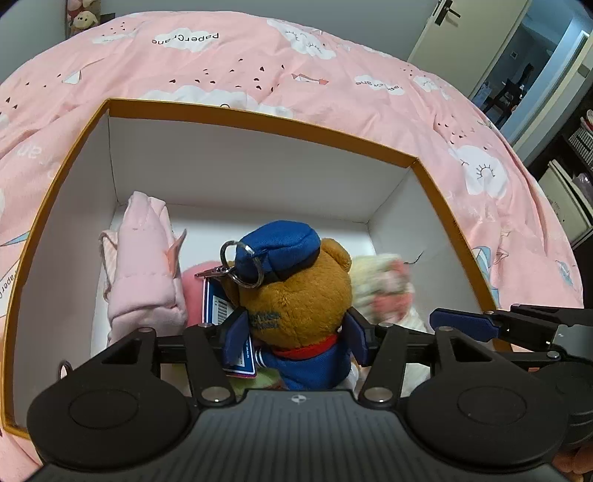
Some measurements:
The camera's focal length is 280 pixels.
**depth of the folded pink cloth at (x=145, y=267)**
It's about 4.4 inches away.

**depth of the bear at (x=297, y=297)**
It's about 5.1 inches away.

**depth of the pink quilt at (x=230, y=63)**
It's about 17.7 inches away.

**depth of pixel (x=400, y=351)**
It's about 3.1 inches away.

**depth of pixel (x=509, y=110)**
It's about 118.1 inches away.

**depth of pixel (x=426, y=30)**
It's about 55.4 inches away.

